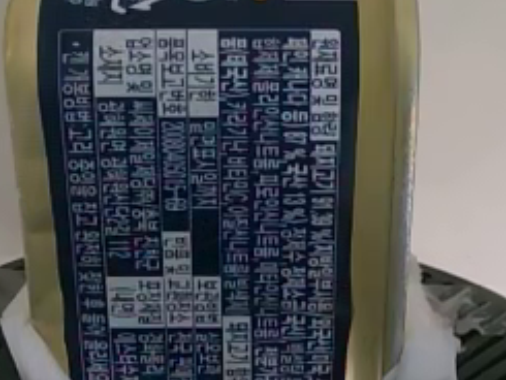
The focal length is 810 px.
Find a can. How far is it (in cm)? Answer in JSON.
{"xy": [215, 118], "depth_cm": 9.3}
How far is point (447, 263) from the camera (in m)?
0.224
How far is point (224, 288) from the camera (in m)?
0.099
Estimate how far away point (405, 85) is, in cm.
9.2
